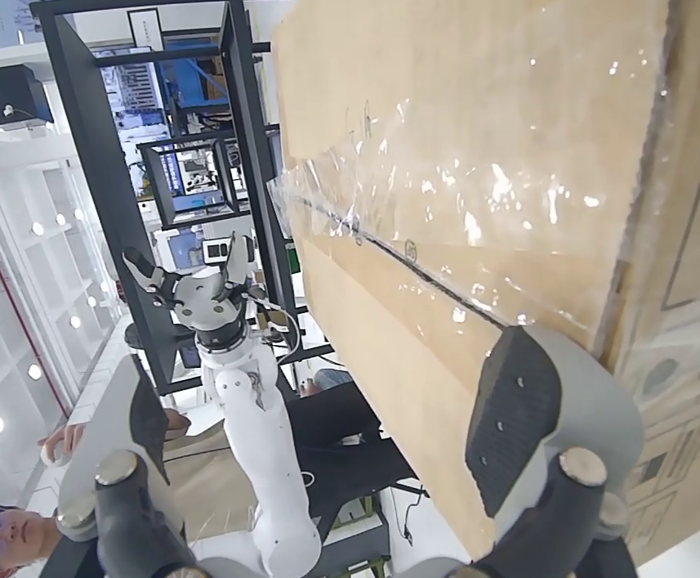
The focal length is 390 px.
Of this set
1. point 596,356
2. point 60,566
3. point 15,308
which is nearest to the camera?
point 60,566

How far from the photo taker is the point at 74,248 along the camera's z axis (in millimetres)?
4828

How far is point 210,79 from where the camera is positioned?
10.867 feet

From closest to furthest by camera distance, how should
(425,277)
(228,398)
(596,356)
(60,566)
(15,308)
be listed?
(60,566)
(596,356)
(425,277)
(228,398)
(15,308)

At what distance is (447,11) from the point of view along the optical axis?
0.347 ft

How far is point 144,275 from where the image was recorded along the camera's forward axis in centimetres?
44.0

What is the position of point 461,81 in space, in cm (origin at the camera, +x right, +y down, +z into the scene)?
(3.0, -5.5, 10.7)

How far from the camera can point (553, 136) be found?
0.084 metres

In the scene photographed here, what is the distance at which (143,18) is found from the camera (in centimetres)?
326.3

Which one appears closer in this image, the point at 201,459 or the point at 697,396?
the point at 697,396

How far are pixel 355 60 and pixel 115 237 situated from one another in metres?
0.791

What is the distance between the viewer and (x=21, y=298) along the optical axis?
151.54 inches

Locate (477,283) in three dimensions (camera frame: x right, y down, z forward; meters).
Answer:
(0.039, 0.000, 0.123)

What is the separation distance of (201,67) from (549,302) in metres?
3.939

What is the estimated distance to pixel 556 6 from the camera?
7.6cm

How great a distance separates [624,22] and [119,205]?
38.24 inches

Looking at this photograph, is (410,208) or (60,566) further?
(410,208)

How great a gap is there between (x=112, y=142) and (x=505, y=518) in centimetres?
109.3

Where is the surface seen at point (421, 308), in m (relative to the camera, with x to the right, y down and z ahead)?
(0.028, 0.010, 0.159)

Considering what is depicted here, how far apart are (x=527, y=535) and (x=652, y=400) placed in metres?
0.058

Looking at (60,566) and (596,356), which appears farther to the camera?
(596,356)

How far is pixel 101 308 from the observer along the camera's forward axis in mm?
5072

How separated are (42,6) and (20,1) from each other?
138.96 inches
